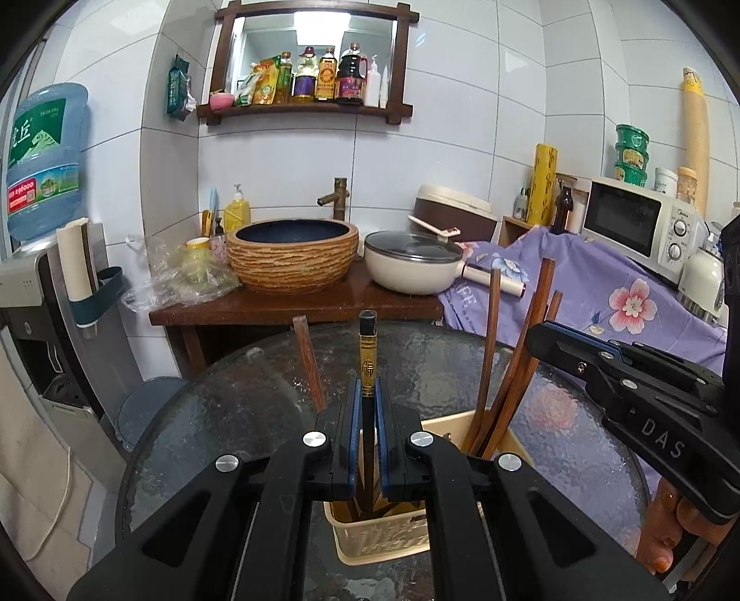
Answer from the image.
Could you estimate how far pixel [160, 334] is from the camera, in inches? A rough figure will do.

27in

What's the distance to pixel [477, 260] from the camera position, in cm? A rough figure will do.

78cm

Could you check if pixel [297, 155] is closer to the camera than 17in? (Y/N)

N

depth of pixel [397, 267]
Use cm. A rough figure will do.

70cm

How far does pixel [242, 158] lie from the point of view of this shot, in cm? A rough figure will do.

85cm

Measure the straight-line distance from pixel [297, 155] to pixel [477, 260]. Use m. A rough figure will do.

0.72m

